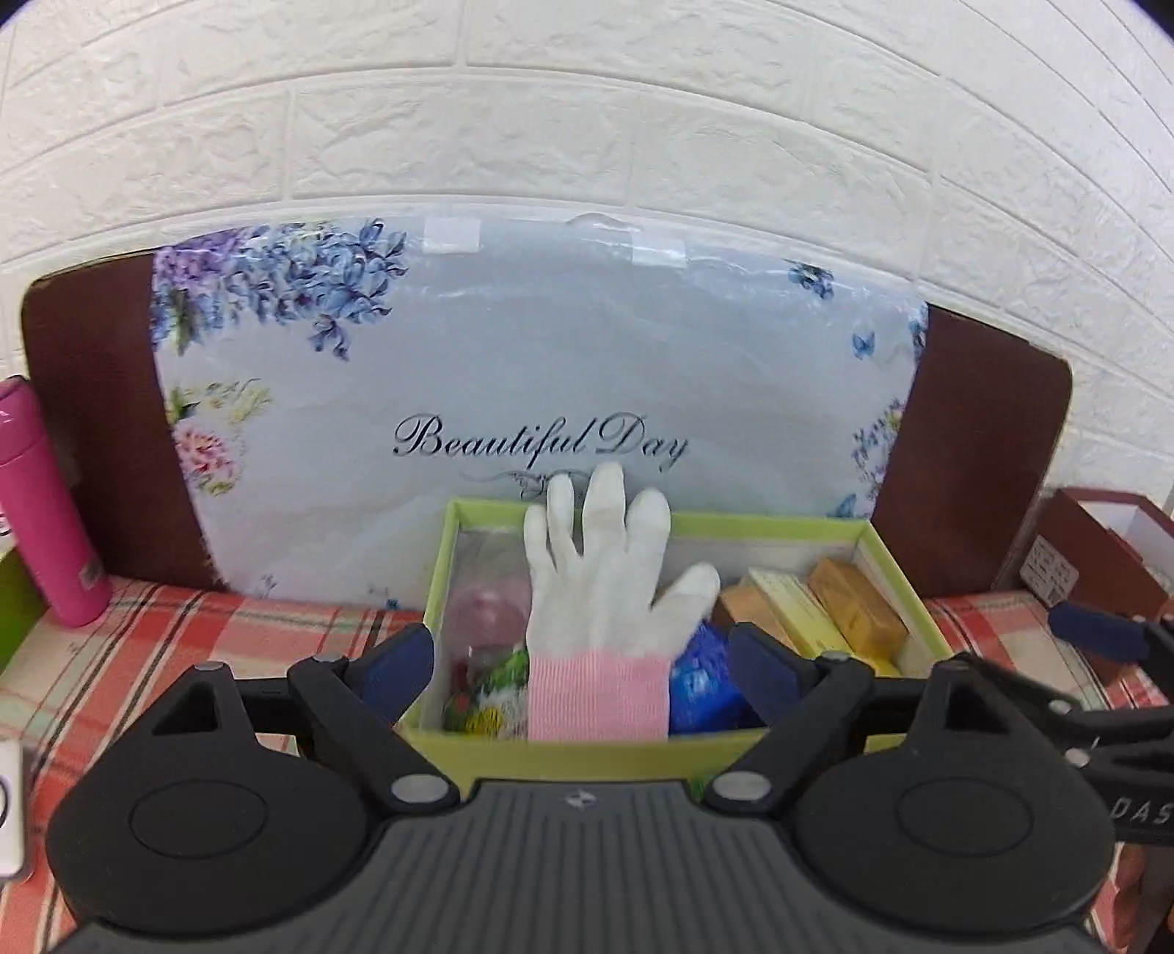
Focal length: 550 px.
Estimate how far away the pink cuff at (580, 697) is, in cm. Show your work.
True size ≈ 6.2 cm
Edge pixels: (528, 697), (668, 697)
Apparent size = 668 - 528 = 140 px
Distance = focal length · true size / apparent size = 550 · 6.2 / 140 = 24.4 cm
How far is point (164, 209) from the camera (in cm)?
22.7
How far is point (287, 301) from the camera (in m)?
0.251
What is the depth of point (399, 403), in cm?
28.8
